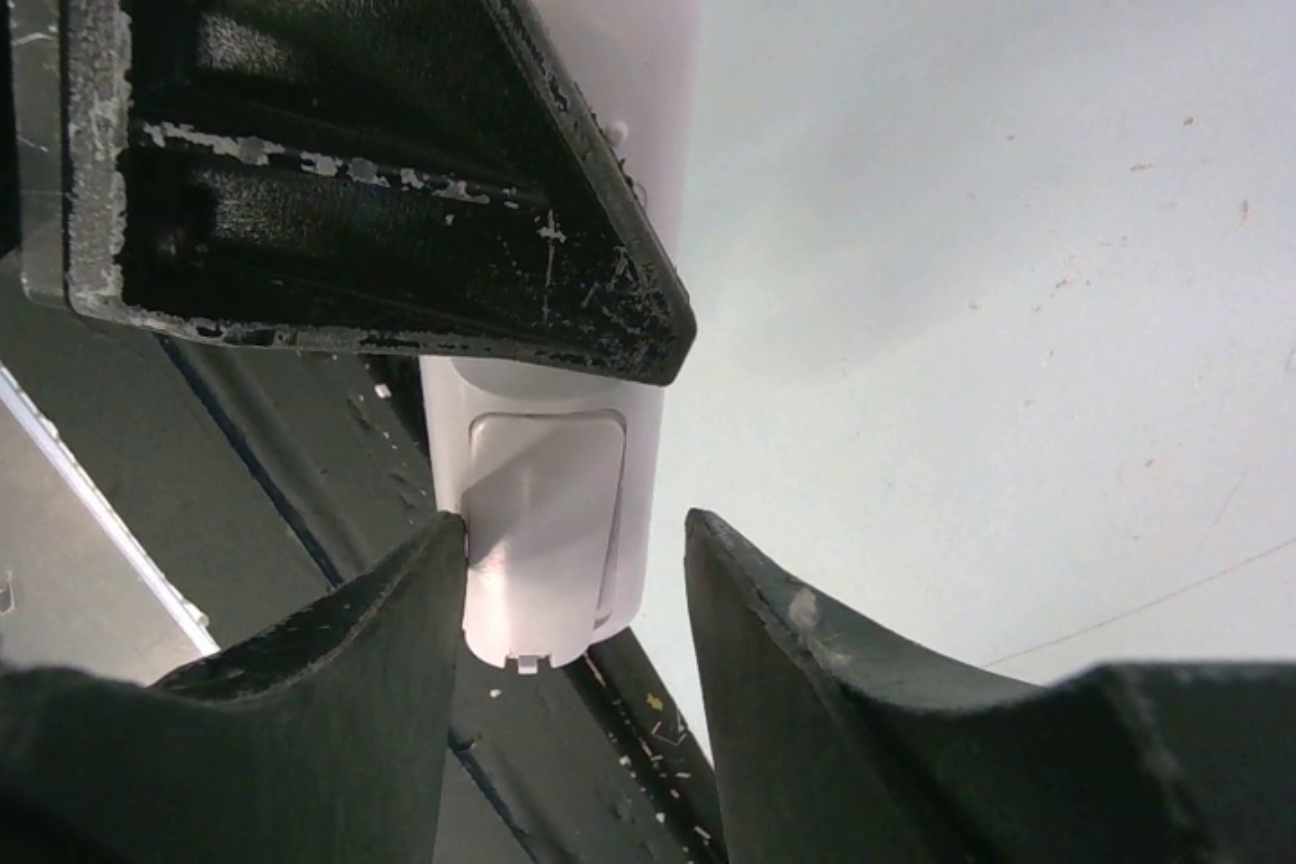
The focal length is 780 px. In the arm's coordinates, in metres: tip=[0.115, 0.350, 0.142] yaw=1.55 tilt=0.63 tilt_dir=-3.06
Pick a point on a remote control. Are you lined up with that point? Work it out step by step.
Remote control: at (546, 522)
Where the gripper would land if lowered vertically: (574, 523)
Offset right in the picture ~ -0.005 m
Offset up in the picture ~ 0.001 m
Picture right, in the arm's axes = (cos(yaw), sin(yaw)) = (cos(1.55), sin(1.55)) = (0.021, 1.000)
Picture up, in the arm's axes = (-sin(yaw), cos(yaw)) = (-1.000, 0.021)
Move = offset right * picture right + offset up * picture up = -0.005 * (0.021, 1.000) + 0.001 * (-1.000, 0.021) = (-0.001, -0.005) m
New position = tip + move = (0.115, 0.350) + (-0.001, -0.005) = (0.114, 0.345) m
Distance to move = sqrt((-0.001)**2 + (-0.005)**2) = 0.005 m
Lined up (within 0.02 m)? 0.005 < 0.02, so yes
